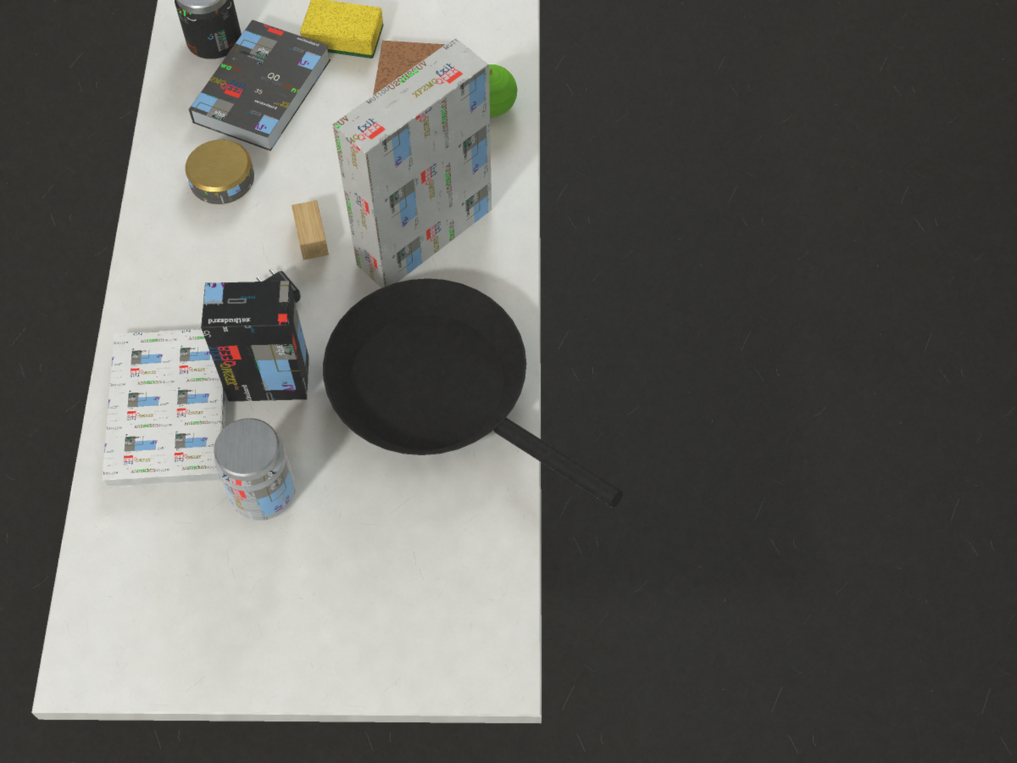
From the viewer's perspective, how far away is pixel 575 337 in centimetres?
242.4

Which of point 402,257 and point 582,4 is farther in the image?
point 582,4

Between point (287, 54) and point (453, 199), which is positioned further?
point (287, 54)

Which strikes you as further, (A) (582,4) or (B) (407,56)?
(A) (582,4)

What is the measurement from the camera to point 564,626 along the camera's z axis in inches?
85.42

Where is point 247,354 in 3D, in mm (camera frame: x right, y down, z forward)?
(-294, -30, 1576)

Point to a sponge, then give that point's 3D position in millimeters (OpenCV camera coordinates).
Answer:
[343,27], at (-226, -485, 1917)

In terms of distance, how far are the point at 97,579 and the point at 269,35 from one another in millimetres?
793

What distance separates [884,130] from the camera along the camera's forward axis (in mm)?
2647

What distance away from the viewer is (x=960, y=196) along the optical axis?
257.1cm

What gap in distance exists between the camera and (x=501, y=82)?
1.83 m

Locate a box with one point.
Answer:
(256,340)

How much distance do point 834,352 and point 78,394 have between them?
4.247ft

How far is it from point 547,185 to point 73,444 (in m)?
0.96

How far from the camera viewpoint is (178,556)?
5.167 ft

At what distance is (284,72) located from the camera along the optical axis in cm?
188.5

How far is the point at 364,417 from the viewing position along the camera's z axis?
165.6 centimetres

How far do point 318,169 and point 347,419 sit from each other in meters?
0.40

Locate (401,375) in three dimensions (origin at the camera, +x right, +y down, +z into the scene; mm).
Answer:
(-129, -7, 1684)
